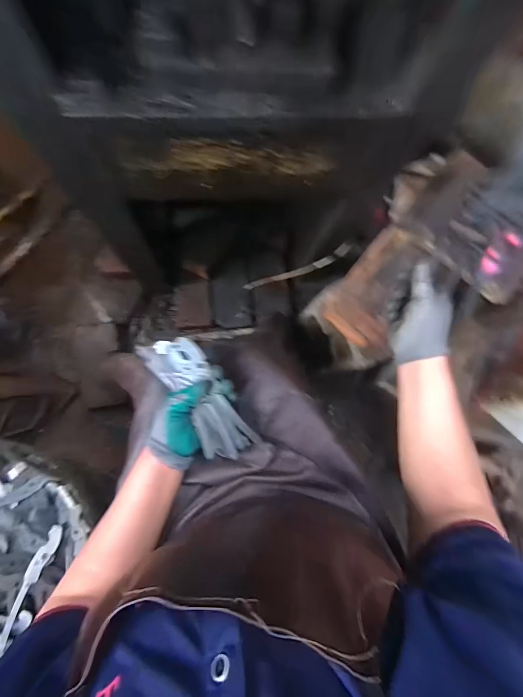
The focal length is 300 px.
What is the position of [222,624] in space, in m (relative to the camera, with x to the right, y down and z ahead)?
(-0.027, 0.188, 0.203)

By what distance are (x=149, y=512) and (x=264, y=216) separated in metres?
0.763

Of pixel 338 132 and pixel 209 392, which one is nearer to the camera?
pixel 209 392

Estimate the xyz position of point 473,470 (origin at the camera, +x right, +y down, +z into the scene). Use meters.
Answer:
(0.243, 0.140, 0.342)

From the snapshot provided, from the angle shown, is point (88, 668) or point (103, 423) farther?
point (103, 423)

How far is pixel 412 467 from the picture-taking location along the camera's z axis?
37.3cm

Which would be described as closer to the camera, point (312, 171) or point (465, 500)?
point (465, 500)

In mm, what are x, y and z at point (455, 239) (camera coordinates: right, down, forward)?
(307, -173, 472)

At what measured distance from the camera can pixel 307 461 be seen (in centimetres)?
41.8

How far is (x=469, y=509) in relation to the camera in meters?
0.320

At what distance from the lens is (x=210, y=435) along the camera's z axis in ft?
1.345

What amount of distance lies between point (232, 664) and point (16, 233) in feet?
4.035

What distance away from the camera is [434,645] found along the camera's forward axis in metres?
0.176

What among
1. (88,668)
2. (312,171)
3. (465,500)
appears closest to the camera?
(88,668)

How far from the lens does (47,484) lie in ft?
1.751

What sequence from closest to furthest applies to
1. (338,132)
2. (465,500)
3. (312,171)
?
(465,500), (312,171), (338,132)

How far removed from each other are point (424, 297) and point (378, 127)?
0.614 m

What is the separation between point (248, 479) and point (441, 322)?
13.06 inches

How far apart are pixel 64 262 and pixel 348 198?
0.875 meters

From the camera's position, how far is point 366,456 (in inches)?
35.79

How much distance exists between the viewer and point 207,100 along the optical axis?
0.341 meters

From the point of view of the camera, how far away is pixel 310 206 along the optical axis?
0.846 meters

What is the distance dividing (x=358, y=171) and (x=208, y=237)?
44.8 cm
